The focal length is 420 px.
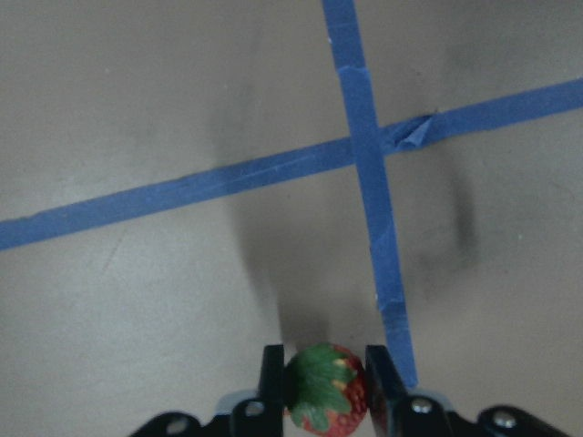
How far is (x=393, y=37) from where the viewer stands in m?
0.137

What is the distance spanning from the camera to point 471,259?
0.163m

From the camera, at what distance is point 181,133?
141 mm

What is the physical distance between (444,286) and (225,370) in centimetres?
9.3

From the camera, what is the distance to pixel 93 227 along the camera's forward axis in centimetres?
14.8

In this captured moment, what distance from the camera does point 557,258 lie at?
16.6 centimetres

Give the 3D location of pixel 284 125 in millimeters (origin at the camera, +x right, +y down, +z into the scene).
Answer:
(-3, -32, 143)

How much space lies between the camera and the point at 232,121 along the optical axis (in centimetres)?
14.1

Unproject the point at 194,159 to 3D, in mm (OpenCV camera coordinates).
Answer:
(-33, -20, 144)

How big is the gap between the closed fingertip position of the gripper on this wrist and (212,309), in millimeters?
49

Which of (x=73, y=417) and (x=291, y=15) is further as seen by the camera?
(x=73, y=417)

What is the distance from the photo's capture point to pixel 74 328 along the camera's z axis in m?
0.159

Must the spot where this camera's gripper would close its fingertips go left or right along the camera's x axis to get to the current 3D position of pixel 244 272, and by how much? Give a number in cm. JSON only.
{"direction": "left", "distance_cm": 3.0}

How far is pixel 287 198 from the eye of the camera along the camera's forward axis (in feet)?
0.493

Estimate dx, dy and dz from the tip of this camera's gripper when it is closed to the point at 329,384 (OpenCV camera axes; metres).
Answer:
(0.000, -0.001, -0.015)

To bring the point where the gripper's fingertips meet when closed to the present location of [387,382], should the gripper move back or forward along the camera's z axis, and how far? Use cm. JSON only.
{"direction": "back", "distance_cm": 3.2}

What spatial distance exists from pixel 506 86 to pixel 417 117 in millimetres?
32

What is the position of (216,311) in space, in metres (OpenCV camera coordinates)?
(-0.029, 0.035, 0.161)

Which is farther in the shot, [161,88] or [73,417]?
[73,417]

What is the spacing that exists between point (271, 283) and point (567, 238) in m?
0.116

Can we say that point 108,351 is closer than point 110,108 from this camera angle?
No

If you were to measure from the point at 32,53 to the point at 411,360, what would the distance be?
17.5cm

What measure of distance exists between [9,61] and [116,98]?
3.3 centimetres

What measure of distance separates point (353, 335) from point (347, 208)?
0.173 feet

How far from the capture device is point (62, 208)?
0.145 meters
